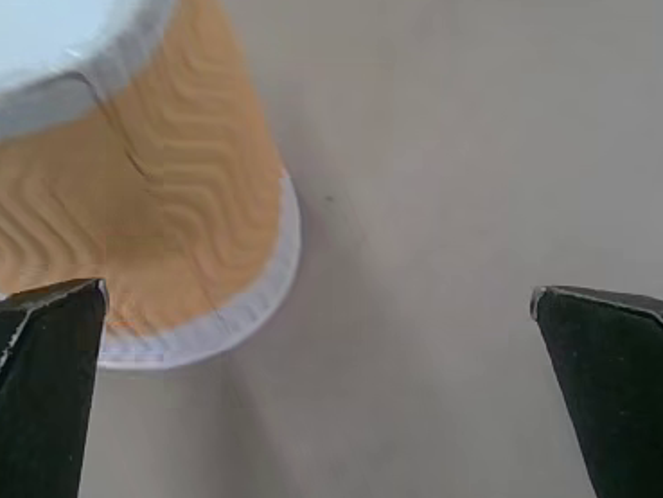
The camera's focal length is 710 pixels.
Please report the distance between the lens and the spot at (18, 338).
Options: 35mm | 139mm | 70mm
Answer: 70mm
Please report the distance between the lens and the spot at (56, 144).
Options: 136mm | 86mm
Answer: 86mm
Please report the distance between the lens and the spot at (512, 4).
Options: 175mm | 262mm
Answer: 175mm
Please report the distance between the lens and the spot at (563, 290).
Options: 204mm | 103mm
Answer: 103mm
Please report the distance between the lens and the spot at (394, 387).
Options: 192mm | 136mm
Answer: 136mm
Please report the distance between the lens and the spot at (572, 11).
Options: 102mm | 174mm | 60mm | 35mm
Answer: 174mm
